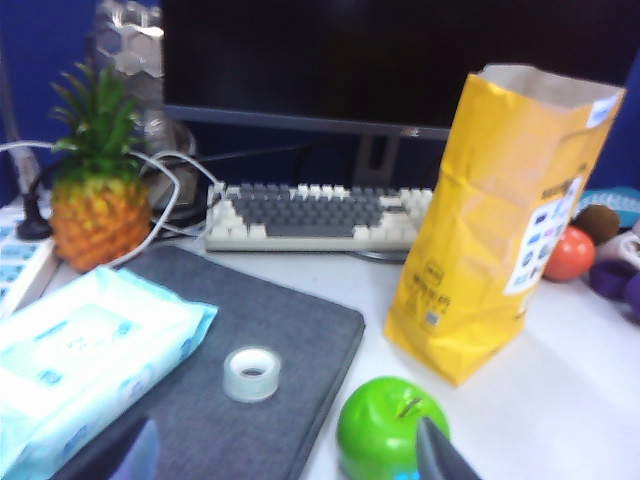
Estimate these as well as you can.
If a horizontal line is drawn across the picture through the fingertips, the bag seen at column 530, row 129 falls above it.
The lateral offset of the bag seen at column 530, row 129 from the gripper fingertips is 0.15m to the right.
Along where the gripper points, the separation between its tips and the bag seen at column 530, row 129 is 0.25m.
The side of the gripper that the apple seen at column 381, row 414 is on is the right.
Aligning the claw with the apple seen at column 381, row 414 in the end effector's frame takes 0.04m to the right and 0.18m down.
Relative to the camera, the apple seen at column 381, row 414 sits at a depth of 0.31m.
